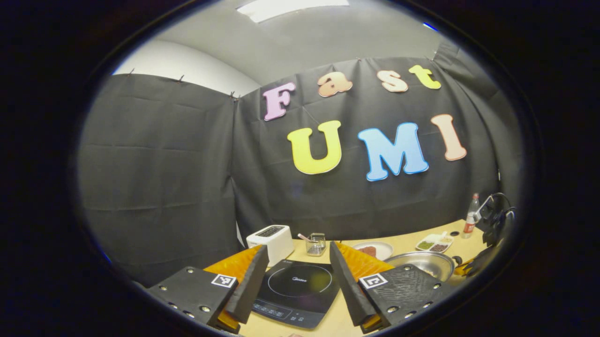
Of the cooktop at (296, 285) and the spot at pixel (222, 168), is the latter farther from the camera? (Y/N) Y
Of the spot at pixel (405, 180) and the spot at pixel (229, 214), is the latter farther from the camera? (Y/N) Y
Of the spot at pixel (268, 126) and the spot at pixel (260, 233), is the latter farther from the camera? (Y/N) N
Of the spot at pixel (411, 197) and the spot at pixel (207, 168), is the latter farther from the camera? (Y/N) Y
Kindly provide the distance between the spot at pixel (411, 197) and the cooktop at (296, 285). 0.749 m
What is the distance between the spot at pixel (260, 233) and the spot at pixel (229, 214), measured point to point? 0.522 m
